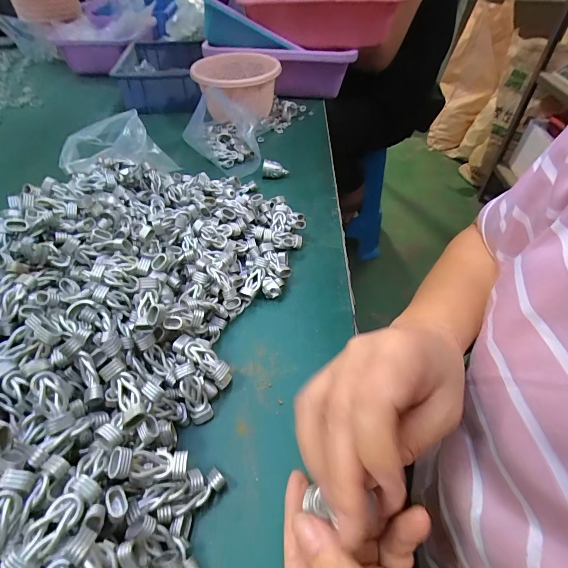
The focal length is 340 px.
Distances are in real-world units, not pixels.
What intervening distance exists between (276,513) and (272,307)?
0.171 m

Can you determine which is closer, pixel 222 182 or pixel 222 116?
pixel 222 182

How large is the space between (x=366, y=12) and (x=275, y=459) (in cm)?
63.2

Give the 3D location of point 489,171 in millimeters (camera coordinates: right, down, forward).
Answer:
(914, -501, 1518)

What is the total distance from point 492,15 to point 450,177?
657mm

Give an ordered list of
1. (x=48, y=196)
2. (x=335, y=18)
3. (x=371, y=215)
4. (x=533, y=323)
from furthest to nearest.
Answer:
(x=371, y=215) > (x=335, y=18) > (x=48, y=196) > (x=533, y=323)

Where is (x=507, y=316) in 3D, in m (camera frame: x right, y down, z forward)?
(0.137, 0.020, 0.208)

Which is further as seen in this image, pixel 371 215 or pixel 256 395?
pixel 371 215

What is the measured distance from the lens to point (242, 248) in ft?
1.216

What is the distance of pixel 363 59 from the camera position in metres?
0.642

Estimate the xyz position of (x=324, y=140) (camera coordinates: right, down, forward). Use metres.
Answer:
(0.067, -0.236, 0.562)

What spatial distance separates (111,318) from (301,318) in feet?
0.541

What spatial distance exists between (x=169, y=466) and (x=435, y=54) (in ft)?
3.512

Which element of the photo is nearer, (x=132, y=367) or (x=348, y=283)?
(x=132, y=367)

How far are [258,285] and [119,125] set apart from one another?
1.048ft

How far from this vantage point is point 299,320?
0.328 meters

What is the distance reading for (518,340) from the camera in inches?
7.82

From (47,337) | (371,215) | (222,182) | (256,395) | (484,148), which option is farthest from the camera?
(484,148)

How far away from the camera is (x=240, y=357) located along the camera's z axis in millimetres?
295

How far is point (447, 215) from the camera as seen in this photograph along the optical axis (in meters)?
1.585

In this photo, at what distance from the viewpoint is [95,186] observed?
0.352m

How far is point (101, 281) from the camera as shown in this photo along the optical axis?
268 millimetres

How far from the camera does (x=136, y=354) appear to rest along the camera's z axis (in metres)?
0.253
